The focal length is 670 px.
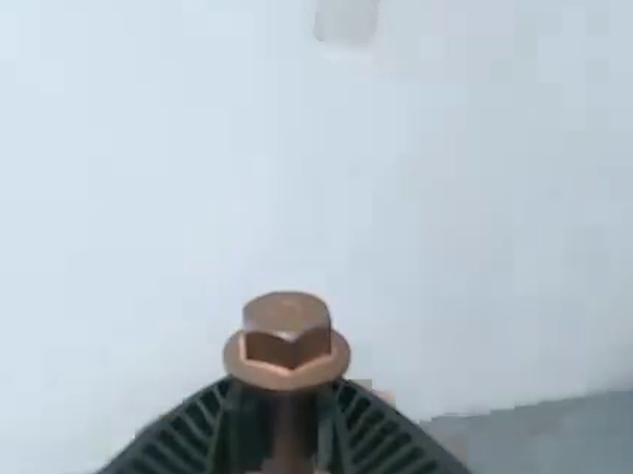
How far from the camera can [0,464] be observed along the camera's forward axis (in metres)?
0.509

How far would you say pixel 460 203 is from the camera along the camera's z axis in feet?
1.936

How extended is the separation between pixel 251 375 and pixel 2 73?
404 mm

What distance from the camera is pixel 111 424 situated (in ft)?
1.746

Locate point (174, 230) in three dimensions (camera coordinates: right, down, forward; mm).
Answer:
(-109, -5, 513)

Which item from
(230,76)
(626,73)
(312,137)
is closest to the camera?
(230,76)

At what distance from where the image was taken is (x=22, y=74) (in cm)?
45.0

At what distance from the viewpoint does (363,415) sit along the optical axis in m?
0.112

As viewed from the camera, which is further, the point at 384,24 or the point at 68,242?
the point at 384,24

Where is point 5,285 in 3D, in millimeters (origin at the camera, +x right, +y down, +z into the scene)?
(-222, 35, 480)

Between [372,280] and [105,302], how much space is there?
8.71 inches

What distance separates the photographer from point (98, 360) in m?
0.516

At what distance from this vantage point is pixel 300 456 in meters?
0.124

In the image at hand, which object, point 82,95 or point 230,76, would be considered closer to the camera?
point 82,95

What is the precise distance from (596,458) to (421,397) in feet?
0.518

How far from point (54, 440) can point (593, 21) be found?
0.568 metres

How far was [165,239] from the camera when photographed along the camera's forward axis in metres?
0.512

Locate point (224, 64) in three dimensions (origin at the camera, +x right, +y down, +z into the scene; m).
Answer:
(-0.067, -0.125, 0.496)

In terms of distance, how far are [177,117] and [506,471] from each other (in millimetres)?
385

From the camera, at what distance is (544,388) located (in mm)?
673

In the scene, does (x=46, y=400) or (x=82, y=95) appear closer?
(x=82, y=95)

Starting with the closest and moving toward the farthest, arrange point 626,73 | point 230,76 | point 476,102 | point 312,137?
point 230,76 < point 312,137 < point 476,102 < point 626,73

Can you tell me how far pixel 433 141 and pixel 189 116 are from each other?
205mm
